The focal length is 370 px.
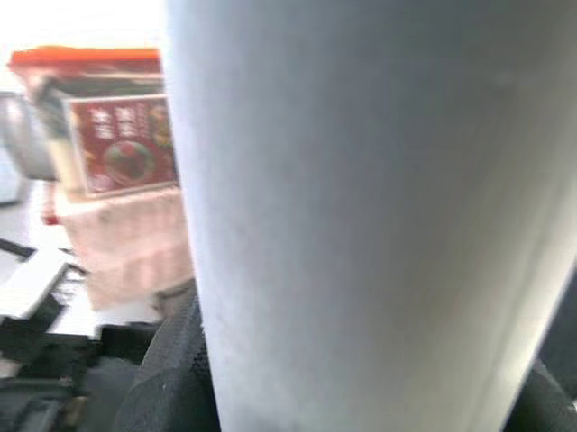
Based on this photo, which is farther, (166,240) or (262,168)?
(166,240)

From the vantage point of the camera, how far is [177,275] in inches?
29.72

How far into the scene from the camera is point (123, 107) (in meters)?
0.663

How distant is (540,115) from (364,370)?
4.0cm

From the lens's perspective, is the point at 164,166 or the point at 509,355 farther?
the point at 164,166

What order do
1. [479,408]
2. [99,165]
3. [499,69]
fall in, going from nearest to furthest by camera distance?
[499,69] → [479,408] → [99,165]

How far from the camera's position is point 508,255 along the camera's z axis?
1.78 inches

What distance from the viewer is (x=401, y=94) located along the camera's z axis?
0.128 ft

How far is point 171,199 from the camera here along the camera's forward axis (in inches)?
27.97

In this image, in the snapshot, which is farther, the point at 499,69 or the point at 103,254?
the point at 103,254

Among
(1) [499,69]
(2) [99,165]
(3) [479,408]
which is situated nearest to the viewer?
(1) [499,69]

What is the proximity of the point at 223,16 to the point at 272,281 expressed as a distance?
0.109ft

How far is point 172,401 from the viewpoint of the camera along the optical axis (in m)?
0.062

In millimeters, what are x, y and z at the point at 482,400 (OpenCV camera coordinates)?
(32, 31, 61)

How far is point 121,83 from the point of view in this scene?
654 millimetres

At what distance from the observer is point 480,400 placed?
0.199ft

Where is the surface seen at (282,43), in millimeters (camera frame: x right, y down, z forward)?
(-1, -18, 39)

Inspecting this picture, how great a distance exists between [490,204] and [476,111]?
11 mm

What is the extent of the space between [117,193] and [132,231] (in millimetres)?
79

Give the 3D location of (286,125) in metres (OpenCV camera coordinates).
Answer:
(0.000, -0.010, 0.042)

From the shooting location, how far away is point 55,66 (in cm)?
59.0

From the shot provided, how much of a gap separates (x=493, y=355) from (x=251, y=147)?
0.047m

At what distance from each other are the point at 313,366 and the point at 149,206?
69.4 cm
